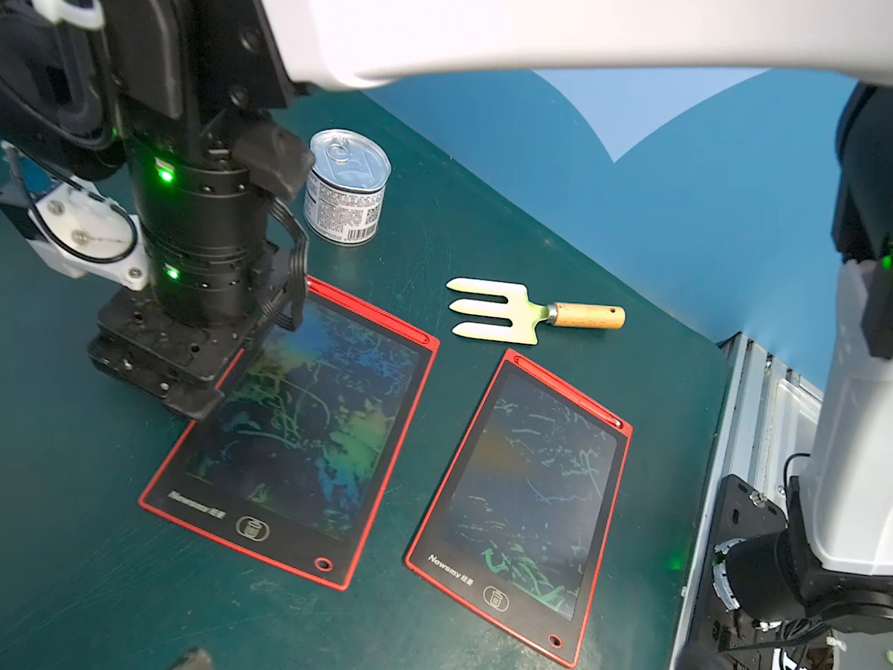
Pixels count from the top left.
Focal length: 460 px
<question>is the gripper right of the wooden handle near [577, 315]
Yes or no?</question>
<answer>no</answer>
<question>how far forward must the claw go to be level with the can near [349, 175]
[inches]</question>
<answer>~14.7 inches</answer>
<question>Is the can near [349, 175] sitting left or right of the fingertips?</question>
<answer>left</answer>
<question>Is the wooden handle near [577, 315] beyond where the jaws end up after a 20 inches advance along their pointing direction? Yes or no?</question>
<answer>no</answer>
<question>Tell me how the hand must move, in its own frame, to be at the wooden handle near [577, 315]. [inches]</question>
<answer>5.5 inches right, 2.3 inches down, 15.6 inches forward</answer>
